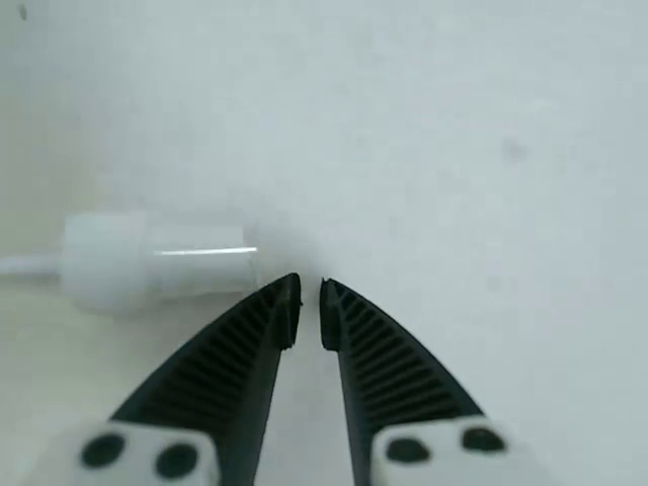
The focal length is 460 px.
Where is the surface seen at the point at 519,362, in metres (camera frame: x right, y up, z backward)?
(0.071, -0.045, -0.173)

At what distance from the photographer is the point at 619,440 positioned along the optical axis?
0.190 metres

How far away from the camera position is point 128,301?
0.139 metres

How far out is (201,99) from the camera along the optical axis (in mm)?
135

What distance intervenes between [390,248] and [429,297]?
0.93 inches

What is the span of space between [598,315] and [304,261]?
11.3 centimetres

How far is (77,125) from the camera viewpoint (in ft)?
0.435

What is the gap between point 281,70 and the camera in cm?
13.6

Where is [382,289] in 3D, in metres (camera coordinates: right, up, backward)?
(0.017, -0.016, -0.158)

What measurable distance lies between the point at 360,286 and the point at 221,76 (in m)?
0.080

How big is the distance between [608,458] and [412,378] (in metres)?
0.150

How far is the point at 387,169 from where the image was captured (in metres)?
0.148

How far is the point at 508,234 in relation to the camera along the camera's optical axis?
159 mm

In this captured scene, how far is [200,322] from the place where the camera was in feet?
0.496

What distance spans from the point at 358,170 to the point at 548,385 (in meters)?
0.113

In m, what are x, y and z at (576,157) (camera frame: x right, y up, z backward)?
(0.082, 0.029, -0.155)

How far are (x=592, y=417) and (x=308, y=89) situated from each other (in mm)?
169

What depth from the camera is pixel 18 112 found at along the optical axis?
0.425ft
